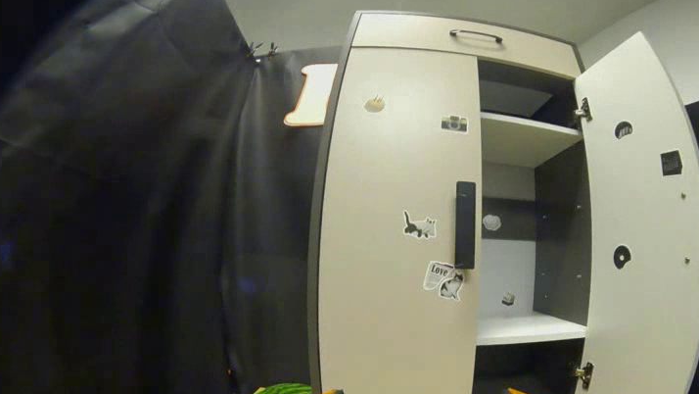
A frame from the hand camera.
[request] If I'm looking through this camera, how far away is the surface at x=547, y=255?
[reply] approximately 631 millimetres
[request] What's the distance between the surface at x=547, y=255 and the surface at x=313, y=221?
[reply] approximately 561 millimetres
[request] How far back from the lens is the surface at x=535, y=267?
[reply] approximately 685 millimetres
[request] How much distance separates the camera from the surface at x=650, y=67?
[reply] approximately 271 millimetres
[request] i need the depth for the surface at x=313, y=221
[reply] approximately 475 millimetres
[request] Quick one: depth of the surface at x=595, y=73?
[reply] approximately 432 millimetres
